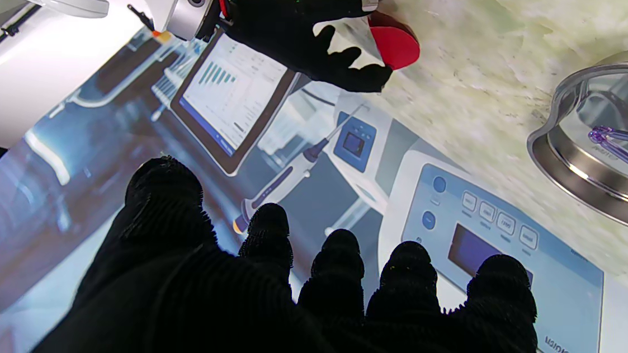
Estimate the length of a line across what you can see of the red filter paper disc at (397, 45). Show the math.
Real size ≈ 6.1 cm
Edge pixels: (383, 13), (407, 66)
Apparent size = √((407 − 383)² + (66 − 13)²) = 58 px
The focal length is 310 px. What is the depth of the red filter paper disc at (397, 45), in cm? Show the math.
Distance from the camera = focal length × real size ÷ apparent size = 310 × 6.1 ÷ 58 = 32.6 cm
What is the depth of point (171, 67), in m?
1.00
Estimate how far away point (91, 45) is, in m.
1.44
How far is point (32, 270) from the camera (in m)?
0.84
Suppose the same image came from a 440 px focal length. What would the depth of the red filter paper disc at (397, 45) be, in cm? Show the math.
Distance from the camera = focal length × real size ÷ apparent size = 440 × 6.1 ÷ 58 = 46.3 cm
